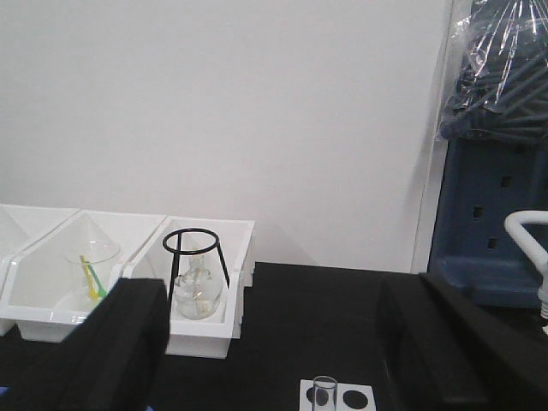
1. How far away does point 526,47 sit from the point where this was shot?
~58.9 cm
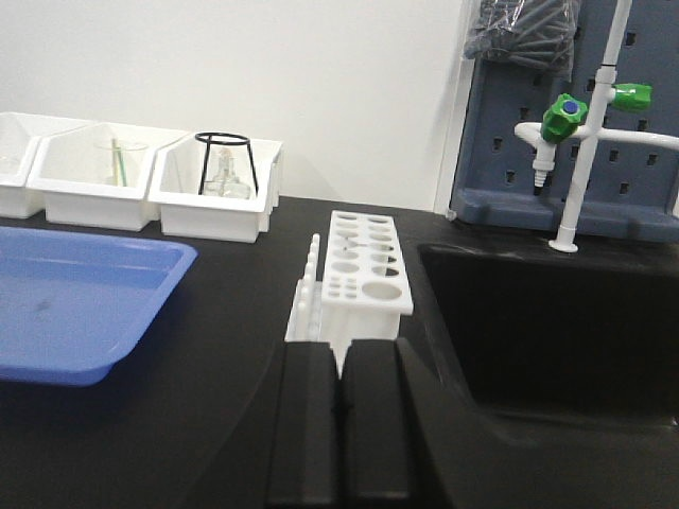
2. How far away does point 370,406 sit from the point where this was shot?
~9.5 cm
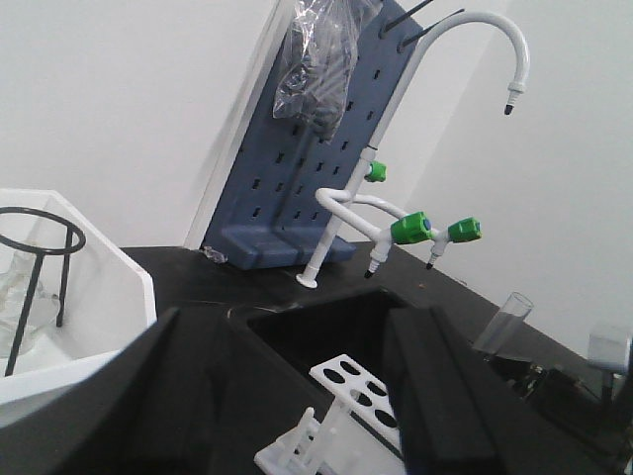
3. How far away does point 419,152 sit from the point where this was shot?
~141.2 cm
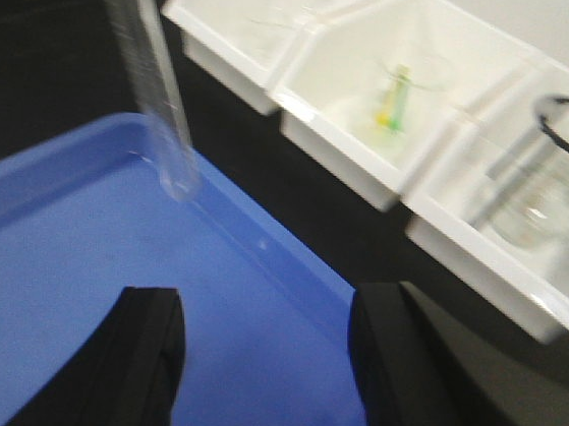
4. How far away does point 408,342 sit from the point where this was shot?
~9.6 cm
